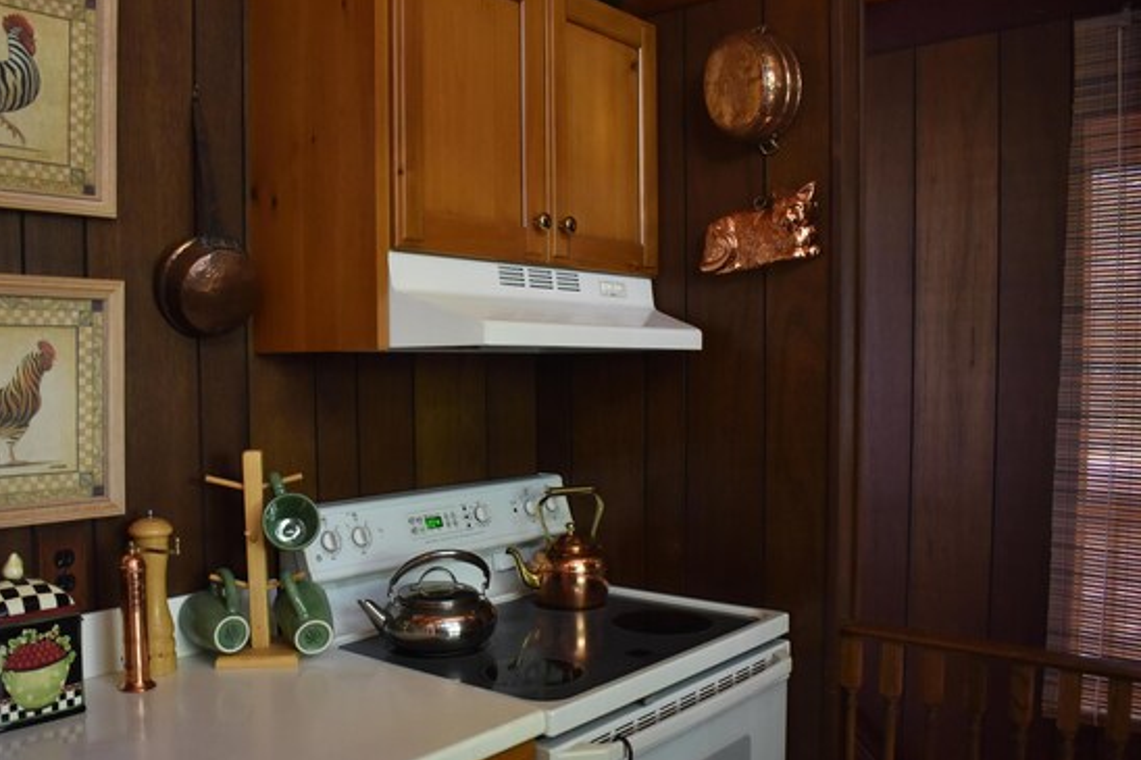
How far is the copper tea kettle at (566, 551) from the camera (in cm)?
217.0
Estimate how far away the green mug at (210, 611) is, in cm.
177.4
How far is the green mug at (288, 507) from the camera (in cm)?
182.3
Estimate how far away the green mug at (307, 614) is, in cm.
180.0
